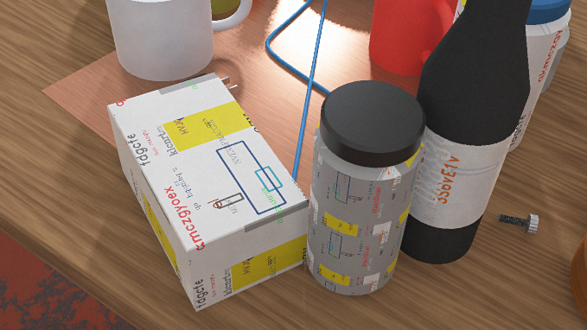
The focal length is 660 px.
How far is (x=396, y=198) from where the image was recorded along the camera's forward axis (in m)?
0.35

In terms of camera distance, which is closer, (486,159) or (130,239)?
(486,159)

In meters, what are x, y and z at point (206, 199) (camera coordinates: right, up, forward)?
(-0.051, -0.020, 0.390)

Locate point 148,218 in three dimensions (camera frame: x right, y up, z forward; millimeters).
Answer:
(-100, -37, 458)

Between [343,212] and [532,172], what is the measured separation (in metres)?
0.21

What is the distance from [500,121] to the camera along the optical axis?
34.5 cm

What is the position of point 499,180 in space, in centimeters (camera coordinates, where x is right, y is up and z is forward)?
(15.7, -1.2, 49.5)

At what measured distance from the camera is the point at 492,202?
0.48 meters

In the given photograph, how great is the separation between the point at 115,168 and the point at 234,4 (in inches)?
8.86

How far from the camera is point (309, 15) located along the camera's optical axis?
2.077ft

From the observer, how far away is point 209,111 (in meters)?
0.44

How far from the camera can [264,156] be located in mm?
414

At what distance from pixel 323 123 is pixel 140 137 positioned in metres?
0.14

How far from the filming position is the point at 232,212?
1.256 ft

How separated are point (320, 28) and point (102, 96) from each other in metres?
0.21

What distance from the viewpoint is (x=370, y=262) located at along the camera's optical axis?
1.280ft

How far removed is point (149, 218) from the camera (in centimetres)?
45.3

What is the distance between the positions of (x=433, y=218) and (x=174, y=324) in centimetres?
17.4
